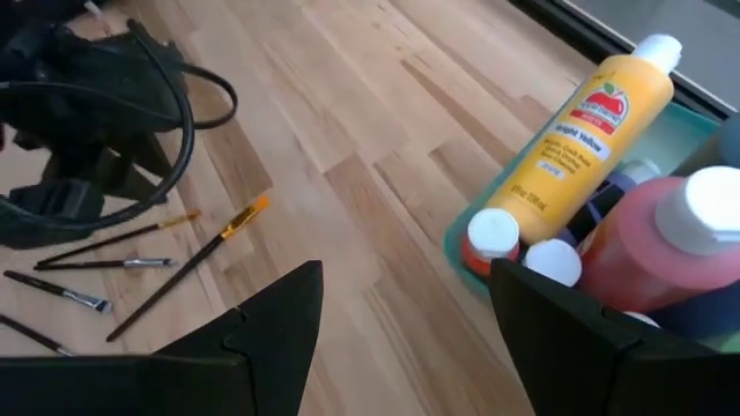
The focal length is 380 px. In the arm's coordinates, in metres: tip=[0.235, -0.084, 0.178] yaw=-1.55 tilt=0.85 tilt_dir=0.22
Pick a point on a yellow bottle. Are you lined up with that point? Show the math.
Yellow bottle: pixel (622, 97)
Going straight down, the gripper lands at: (447, 347)
Error right in the image ≈ 0.123 m
Error up in the image ≈ 0.132 m
Image right, in the arm's axes = (cos(yaw), sin(yaw)) = (cos(-1.55), sin(-1.55)) = (0.021, -1.000)
Image up, in the arm's axes = (-sin(yaw), cos(yaw)) = (1.000, 0.021)
Move = error right × image right + error up × image up = 0.123 × (0.021, -1.000) + 0.132 × (1.000, 0.021) = (0.135, -0.120) m
New position = tip + move = (0.235, -0.084) + (0.135, -0.120) = (0.370, -0.204) m
Distance to move = √(0.135² + (-0.120)²) = 0.181 m
Lined up (within 0.02 m)? 0.181 ≥ 0.02, so no
